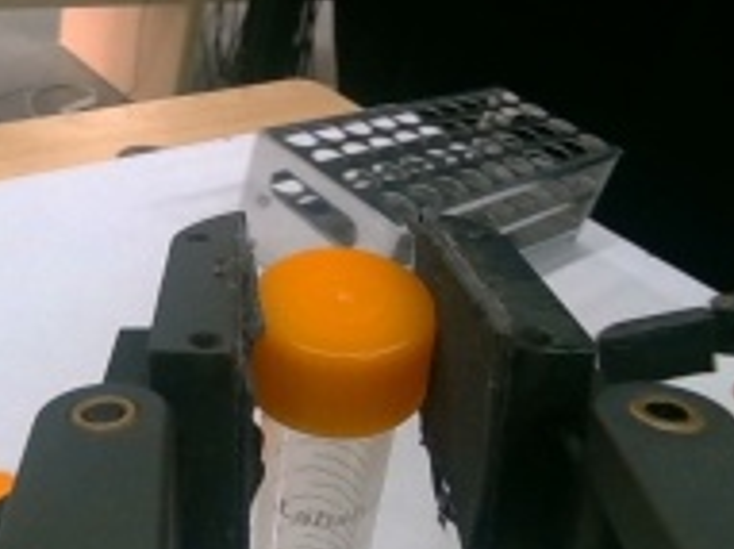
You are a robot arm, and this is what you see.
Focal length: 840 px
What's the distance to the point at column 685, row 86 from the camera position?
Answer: 112.6 centimetres
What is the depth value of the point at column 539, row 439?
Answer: 8.4 centimetres
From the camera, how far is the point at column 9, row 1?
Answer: 157.2 centimetres
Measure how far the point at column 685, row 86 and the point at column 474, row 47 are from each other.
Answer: 37.6 centimetres
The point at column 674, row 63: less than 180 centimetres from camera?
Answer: Yes
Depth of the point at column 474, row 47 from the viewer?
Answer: 139.5 centimetres
